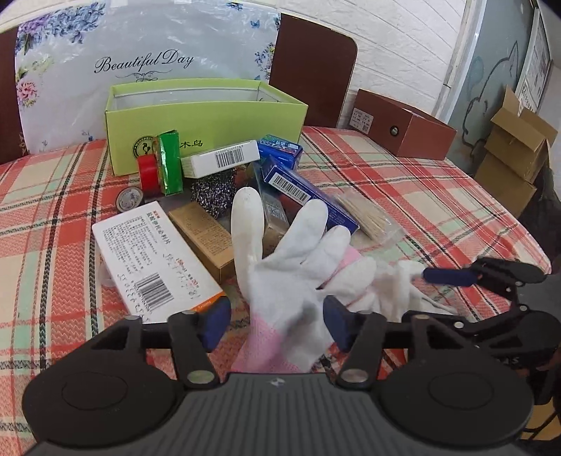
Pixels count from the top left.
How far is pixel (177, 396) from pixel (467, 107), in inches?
around 51.1 in

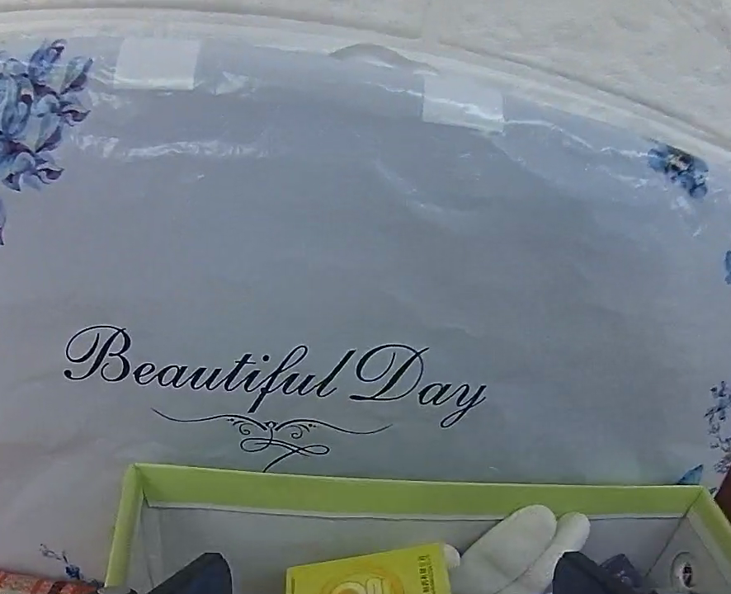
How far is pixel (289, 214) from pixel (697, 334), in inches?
around 7.2 in

